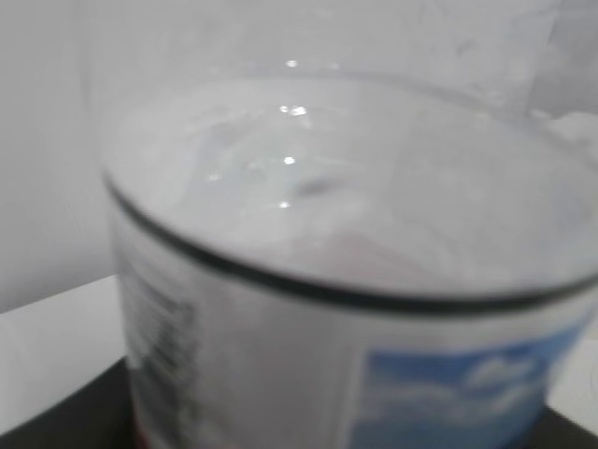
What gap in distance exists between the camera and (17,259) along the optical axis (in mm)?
269

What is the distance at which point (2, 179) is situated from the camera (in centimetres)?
25.3

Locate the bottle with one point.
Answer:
[327,281]

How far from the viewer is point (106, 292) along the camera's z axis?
0.886 feet

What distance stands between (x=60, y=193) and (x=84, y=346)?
9.7 centimetres

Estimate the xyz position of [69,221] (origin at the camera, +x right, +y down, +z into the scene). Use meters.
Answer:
(-0.144, 0.006, 0.286)

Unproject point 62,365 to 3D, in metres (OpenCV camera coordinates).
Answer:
(-0.115, 0.073, 0.222)

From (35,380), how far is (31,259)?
0.290 ft

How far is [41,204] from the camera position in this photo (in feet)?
0.891

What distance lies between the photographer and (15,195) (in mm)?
261

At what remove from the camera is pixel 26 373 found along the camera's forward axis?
0.214m

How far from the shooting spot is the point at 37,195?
0.268 m

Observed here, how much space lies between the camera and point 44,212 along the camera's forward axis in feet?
0.898

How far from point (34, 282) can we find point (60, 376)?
8.7cm
